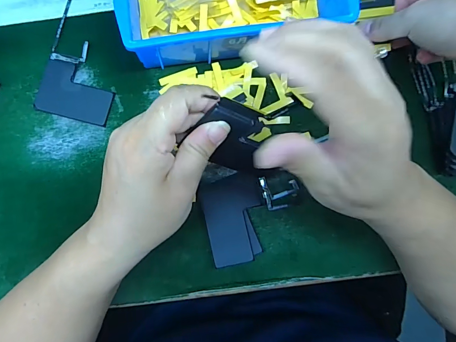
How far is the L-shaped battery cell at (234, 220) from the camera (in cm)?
29.7
